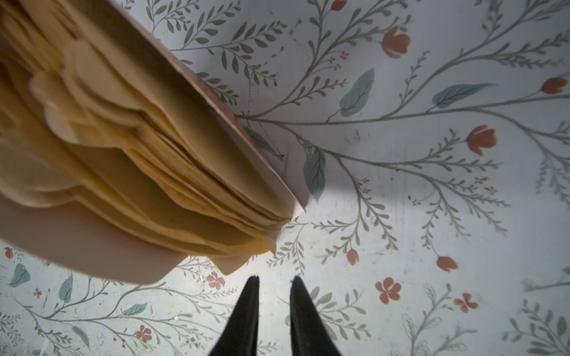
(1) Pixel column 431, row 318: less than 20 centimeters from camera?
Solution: Yep.
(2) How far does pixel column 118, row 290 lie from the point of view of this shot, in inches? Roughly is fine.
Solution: The depth is 7 inches.
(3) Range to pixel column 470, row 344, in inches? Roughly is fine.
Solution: Depth: 5 inches.
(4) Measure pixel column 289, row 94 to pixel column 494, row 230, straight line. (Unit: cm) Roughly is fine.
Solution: ~15 centimeters
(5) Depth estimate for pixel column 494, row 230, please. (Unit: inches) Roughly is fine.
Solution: Around 5 inches.
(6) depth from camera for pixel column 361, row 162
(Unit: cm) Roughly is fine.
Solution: The depth is 13 centimeters.
